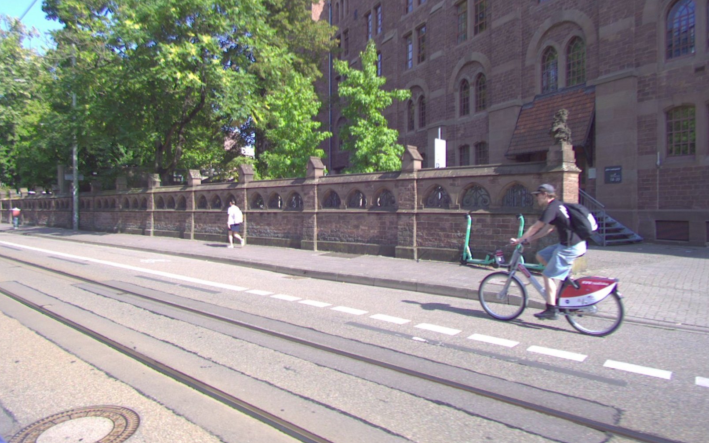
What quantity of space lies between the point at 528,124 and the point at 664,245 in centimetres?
754

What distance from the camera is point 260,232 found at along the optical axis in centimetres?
1518

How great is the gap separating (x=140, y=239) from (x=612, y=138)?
19205 mm

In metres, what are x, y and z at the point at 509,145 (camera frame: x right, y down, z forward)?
(6.87, -3.31, 19.87)

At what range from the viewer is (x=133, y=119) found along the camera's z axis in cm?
2026

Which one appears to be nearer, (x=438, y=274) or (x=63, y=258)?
(x=438, y=274)

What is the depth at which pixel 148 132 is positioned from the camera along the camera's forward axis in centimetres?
2052

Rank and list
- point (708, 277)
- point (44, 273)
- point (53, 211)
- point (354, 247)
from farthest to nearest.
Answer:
point (53, 211), point (354, 247), point (44, 273), point (708, 277)

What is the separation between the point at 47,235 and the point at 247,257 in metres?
17.7

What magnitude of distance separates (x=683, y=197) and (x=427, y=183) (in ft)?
31.6

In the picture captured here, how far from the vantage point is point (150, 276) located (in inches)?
373

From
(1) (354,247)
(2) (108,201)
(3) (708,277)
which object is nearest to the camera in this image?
(3) (708,277)

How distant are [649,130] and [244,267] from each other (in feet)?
46.9

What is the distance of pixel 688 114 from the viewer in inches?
582

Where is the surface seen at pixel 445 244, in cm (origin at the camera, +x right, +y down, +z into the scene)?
(220, 54, 1093)

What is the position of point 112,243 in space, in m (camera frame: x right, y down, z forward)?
(-10.18, 0.90, 17.89)

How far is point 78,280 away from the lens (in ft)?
29.4

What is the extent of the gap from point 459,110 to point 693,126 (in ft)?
37.0

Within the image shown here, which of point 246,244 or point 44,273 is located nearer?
point 44,273

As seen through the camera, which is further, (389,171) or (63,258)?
(63,258)

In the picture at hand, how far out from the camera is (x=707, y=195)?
47.1ft

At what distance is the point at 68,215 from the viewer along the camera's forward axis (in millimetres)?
26620

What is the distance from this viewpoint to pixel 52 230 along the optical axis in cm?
2729
